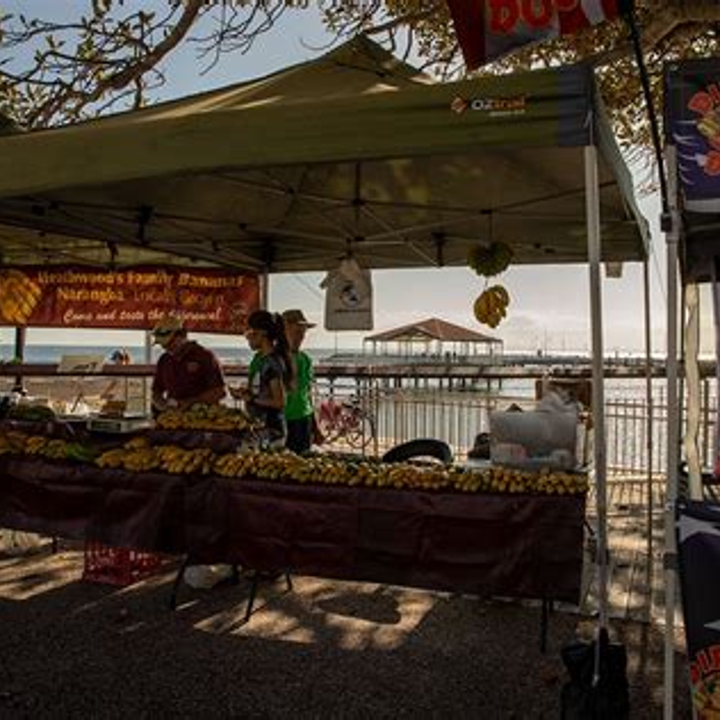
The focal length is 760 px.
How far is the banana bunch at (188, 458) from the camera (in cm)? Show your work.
Opposite edges: (154, 448), (215, 453)
Physical span ≈ 37.0 cm
Span in the image = √((215 - 154)² + (453 - 448)²) = 61 px
Distance = focal length × physical span / span in the image = 760 × 37.0 / 61 = 461.0 cm
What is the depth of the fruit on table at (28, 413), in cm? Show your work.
Opposite edges: (7, 412), (55, 414)
Physical span ≈ 35.6 cm
Span in the image = √((55 - 7)² + (414 - 412)²) = 48 px
Distance = focal length × physical span / span in the image = 760 × 35.6 / 48 = 563.7 cm
